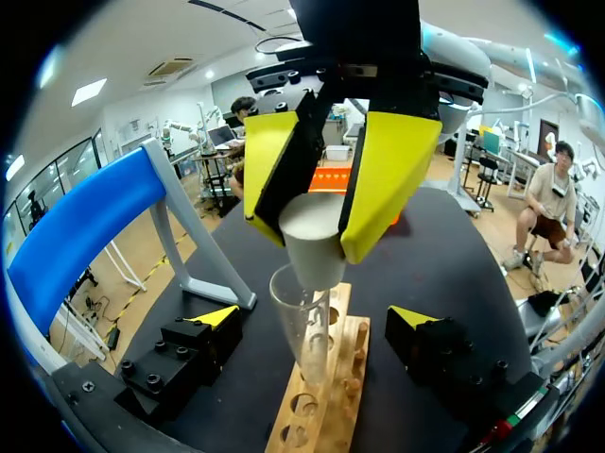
Give me the depth of the spot at (x=329, y=403). (Unit: inches)
6.3in
What depth would a depth sensor at the camera report for the spot at (x=452, y=261) in inches?
12.8in
How far back from the lens is the spot at (x=199, y=142) in inches?
86.4in
Of the spot at (x=195, y=256) and the spot at (x=271, y=322), which is a longer way from the camera?
the spot at (x=195, y=256)
Could you work out the distance between the spot at (x=195, y=256) and the spot at (x=271, y=322) in inches?
10.3in
I want to know how far the spot at (x=216, y=388) is from the camera. (Unit: inches)
7.3in
